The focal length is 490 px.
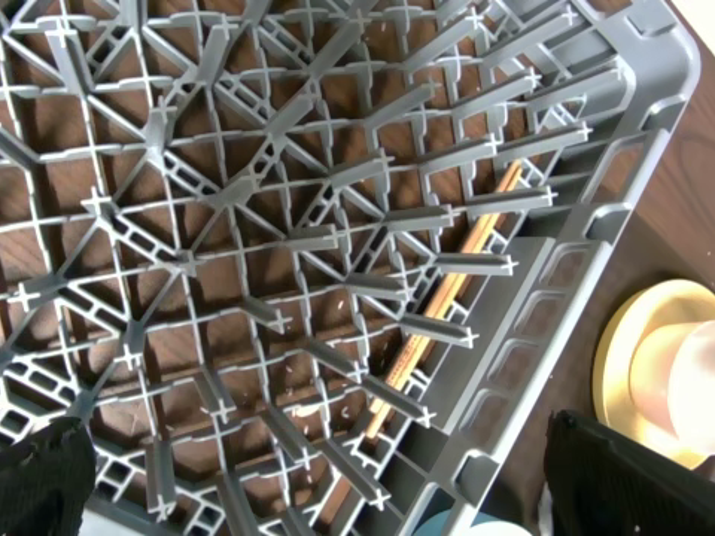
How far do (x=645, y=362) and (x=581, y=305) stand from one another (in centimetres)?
16.9

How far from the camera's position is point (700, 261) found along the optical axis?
52.2 cm

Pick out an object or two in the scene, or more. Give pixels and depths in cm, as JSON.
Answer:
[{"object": "grey rack", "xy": [280, 222], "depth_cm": 32.5}, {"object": "plate", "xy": [615, 374], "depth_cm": 44.5}]

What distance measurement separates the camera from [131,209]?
10.97 inches

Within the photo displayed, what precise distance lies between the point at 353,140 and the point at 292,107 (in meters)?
0.068

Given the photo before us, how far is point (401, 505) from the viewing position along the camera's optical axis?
32.5 cm

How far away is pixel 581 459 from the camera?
3.29 inches

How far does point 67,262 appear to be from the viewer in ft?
0.880

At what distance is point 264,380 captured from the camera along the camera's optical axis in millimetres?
322

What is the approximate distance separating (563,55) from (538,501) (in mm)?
378

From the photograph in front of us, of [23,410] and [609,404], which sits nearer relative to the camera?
[23,410]

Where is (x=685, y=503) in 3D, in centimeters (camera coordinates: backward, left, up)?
(-6.7, -4.2, -3.1)

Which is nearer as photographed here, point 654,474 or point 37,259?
point 654,474

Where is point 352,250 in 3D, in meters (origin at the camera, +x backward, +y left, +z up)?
(-0.347, 0.005, 0.012)

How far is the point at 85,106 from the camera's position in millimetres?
269

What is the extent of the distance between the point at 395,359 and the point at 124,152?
22.9cm

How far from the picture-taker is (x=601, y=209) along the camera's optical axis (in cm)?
34.8
